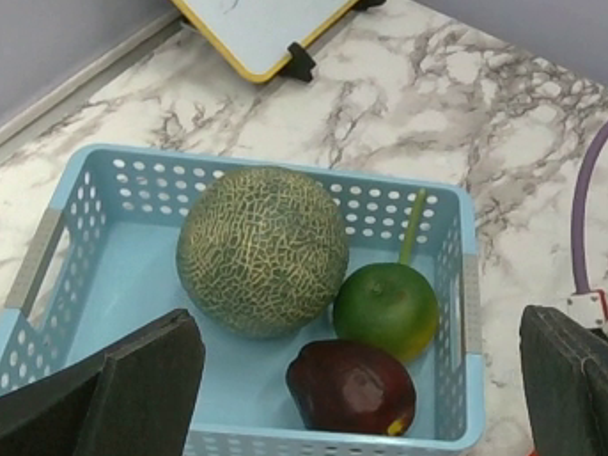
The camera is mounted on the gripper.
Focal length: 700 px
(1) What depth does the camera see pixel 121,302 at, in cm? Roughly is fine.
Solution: 54cm
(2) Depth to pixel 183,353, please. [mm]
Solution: 137mm
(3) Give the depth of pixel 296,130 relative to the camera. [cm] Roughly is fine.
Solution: 67cm
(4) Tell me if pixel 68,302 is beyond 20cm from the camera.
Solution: yes
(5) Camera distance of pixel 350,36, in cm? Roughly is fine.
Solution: 77cm
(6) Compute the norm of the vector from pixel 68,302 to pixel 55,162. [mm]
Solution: 170mm
